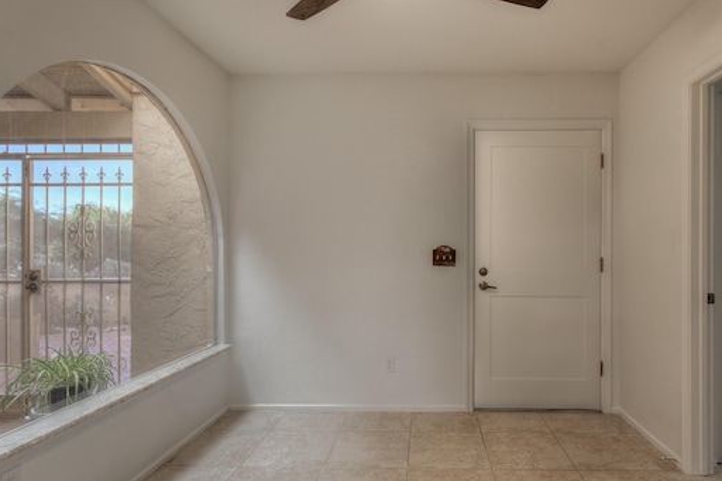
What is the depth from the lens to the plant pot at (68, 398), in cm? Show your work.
Opposite edges: (47, 402), (86, 387)
Physical span across the view ≈ 18.1 cm
Apparent span = √((86 − 47)² + (402 − 387)²) = 42 px
Focal length ≈ 420 px
Depth = focal length × physical span / apparent span = 420 × 18.1 / 42 = 181.0 cm
